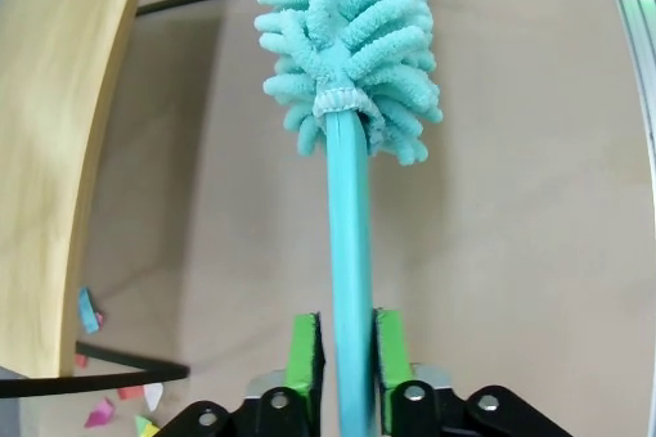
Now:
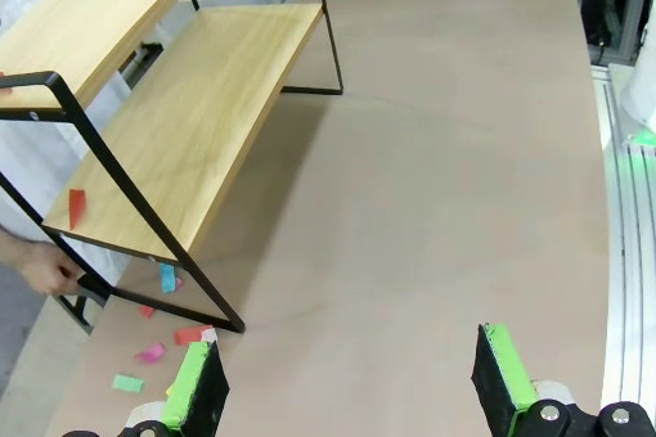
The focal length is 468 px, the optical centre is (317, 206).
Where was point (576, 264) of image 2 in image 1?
[612, 204]
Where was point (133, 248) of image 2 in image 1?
[5, 367]
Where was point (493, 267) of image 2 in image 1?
[498, 229]
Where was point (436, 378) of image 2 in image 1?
hidden
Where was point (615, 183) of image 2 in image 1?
[627, 38]
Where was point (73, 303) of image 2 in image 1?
hidden
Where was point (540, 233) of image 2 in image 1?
[558, 162]
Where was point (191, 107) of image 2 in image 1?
[16, 118]
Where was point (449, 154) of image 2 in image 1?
hidden
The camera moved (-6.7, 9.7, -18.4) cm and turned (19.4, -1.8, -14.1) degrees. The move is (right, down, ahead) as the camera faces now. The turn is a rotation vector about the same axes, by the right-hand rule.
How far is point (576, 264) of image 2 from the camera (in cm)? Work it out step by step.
Match in image 1: (612, 204)
Lens distortion: too large to triangulate
Depth ≈ 47.6 cm
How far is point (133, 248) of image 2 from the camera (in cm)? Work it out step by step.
Match in image 1: (5, 367)
Lens distortion: too large to triangulate
Depth ≈ 40.4 cm
